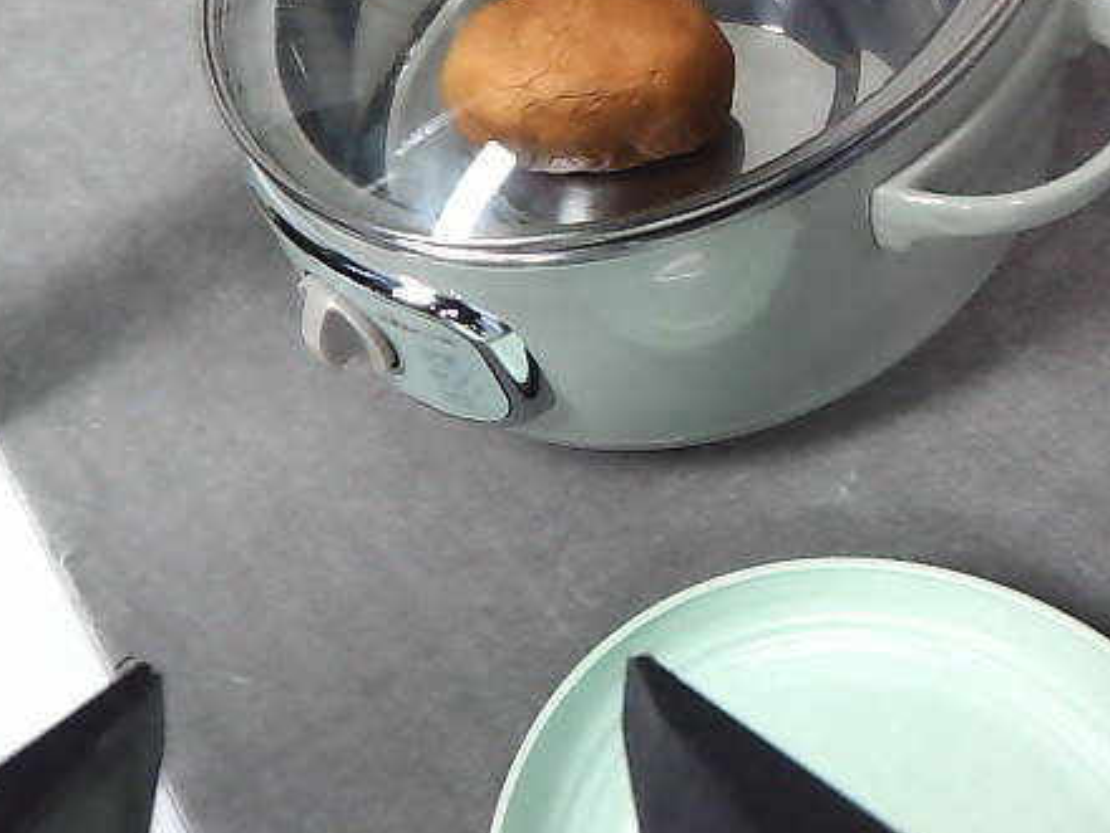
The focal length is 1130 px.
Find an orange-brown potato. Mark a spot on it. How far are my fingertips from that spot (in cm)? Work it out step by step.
Where the fingertips would meet: pixel (396, 699), depth ≈ 12.3 cm
Orange-brown potato: pixel (592, 66), depth ≈ 34.2 cm
Forward = object depth - fingertip depth = 34.2 - 12.3 = 21.9 cm
Right of the fingertips ≈ 6.1 cm
Down from the fingertips ≈ -13.8 cm
Total distance = √(forward² + right² + down²) = √(21.9² + 6.1² + (-13.8)²) = 26.6 cm
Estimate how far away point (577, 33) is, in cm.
34.4
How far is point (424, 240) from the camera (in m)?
0.295
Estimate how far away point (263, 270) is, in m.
0.491
